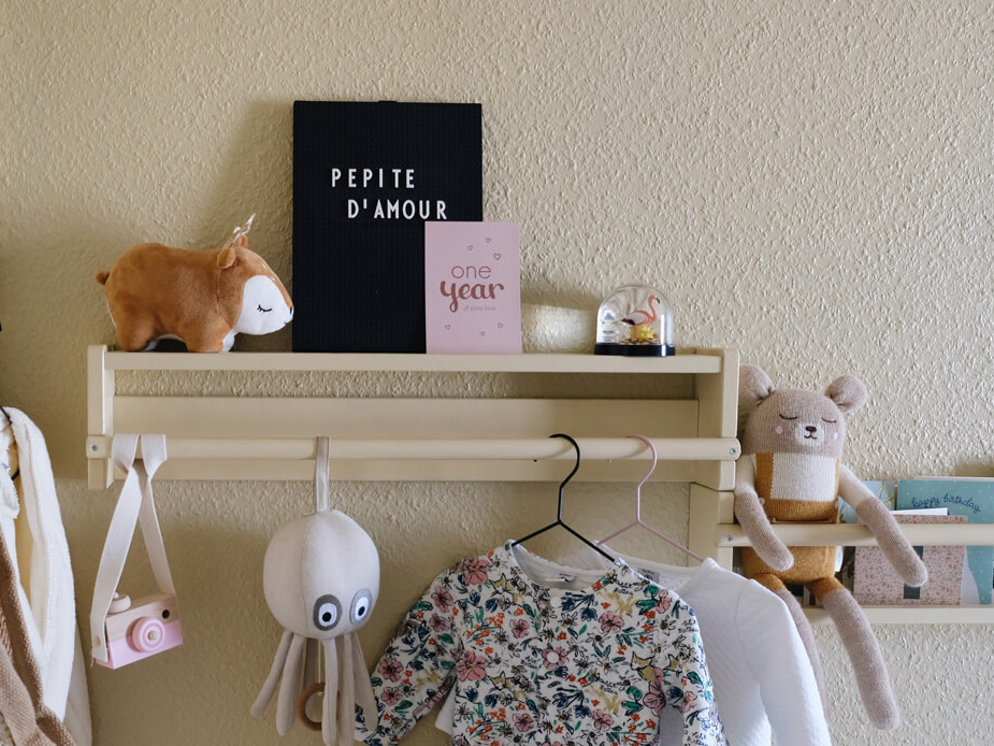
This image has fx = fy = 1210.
> What's the camera's distance to the plush octopus toy at <320, 616>?
Roughly 4 ft
> What's the 3D distance the plush octopus toy at <320, 616> to the knitted bear plush toy at <812, 495>?
Roughly 2 ft
> The knitted bear plush toy at <812, 495>: less than 10 ft from camera?
Yes
> Camera distance of the pink greeting card at <473, 287>?
Roughly 5 ft
> In this picture, how far from the camera is the white knit garment at <750, 707>?
Roughly 4 ft
> Estimate how far from the lens the surface at <375, 506> is.
Roughly 5 ft
> depth of the surface at <711, 225>
Roughly 5 ft
